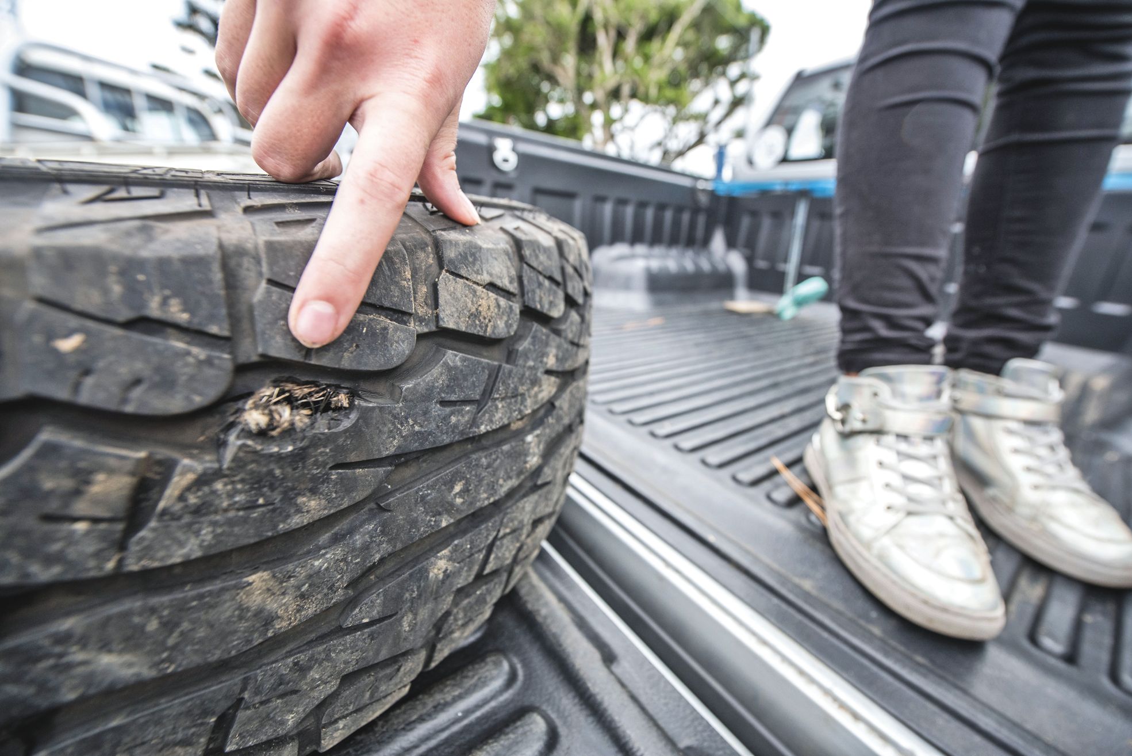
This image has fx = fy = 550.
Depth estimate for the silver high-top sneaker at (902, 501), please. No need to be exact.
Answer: Roughly 45 centimeters
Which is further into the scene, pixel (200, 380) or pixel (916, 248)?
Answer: Pixel (916, 248)
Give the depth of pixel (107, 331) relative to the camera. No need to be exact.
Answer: Roughly 19 centimeters
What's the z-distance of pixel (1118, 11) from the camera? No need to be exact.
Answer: Roughly 50 centimeters
